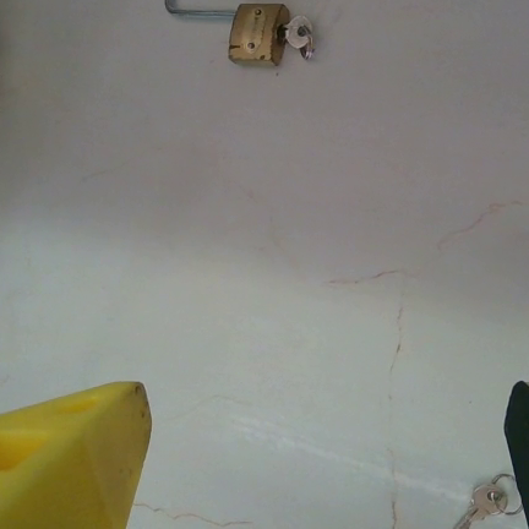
The TCP reaches the loose key seen at <485, 505> after a tool-frame translation of 0.068m right, 0.123m down and 0.063m forward.
You point straight at the brass padlock seen at <258, 33> after moving 0.035m left and 0.054m up.
